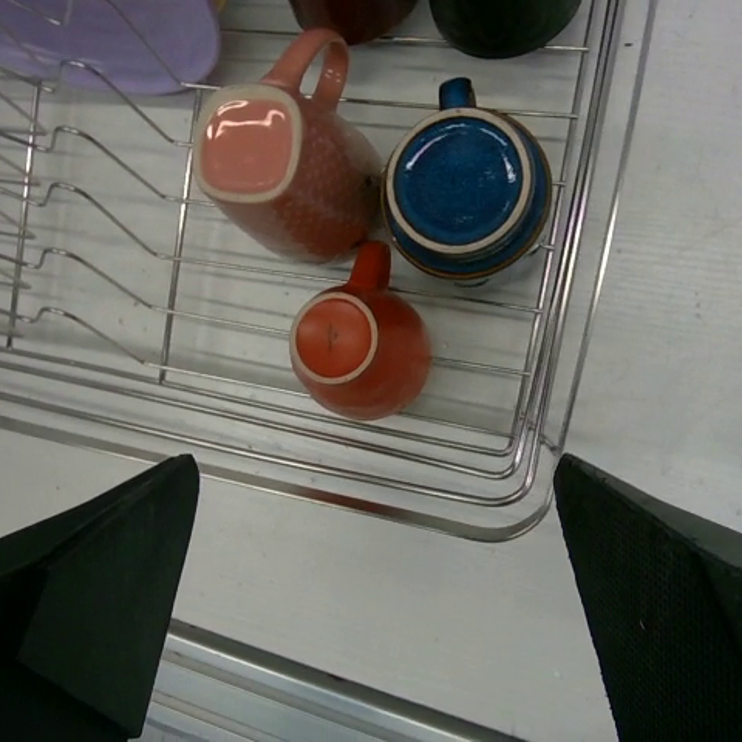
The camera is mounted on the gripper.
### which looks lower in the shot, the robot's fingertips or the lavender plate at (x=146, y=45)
the robot's fingertips

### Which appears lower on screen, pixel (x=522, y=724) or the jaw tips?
pixel (x=522, y=724)

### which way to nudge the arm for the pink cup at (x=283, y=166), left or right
left

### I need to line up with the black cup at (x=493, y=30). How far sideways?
right: 5.1 centimetres

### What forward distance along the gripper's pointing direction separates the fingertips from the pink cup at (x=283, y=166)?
11.5 centimetres

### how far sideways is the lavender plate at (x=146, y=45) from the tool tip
left: 11.0 centimetres

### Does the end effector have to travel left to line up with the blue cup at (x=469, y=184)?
no

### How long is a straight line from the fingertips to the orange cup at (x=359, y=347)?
10.3 centimetres

